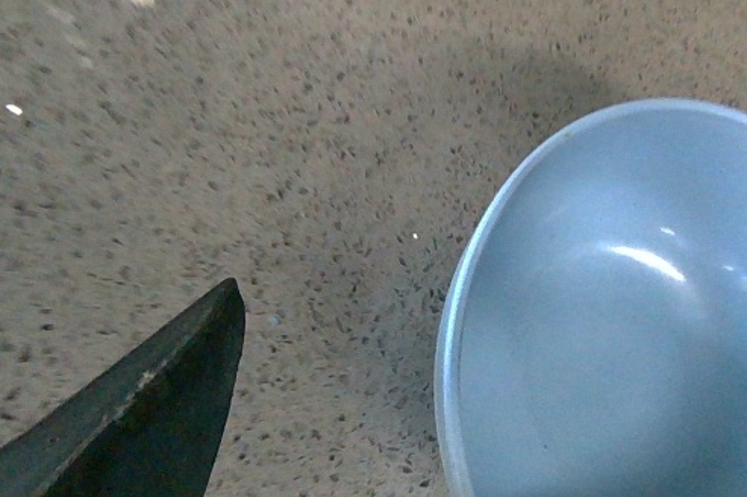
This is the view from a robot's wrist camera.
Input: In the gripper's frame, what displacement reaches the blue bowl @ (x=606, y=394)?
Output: 0.038 m right; 0.069 m down; 0.038 m forward
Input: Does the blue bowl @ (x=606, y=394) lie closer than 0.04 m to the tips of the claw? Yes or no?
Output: No
